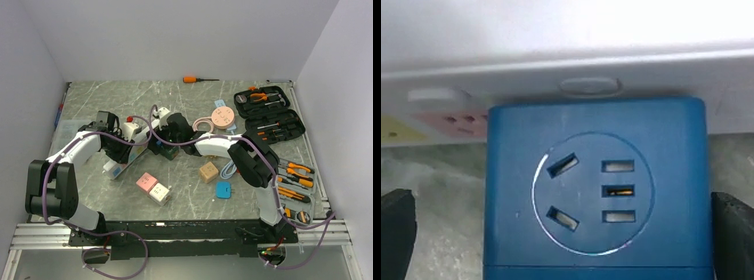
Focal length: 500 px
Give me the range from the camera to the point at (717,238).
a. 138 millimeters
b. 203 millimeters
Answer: a.
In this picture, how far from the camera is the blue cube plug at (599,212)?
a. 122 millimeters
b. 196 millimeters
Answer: a.
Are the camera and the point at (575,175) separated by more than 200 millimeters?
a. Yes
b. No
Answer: b.
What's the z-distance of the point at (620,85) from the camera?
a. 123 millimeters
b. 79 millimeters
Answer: a.
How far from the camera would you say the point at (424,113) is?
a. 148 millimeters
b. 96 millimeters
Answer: a.
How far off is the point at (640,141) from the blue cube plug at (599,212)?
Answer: 20 millimeters
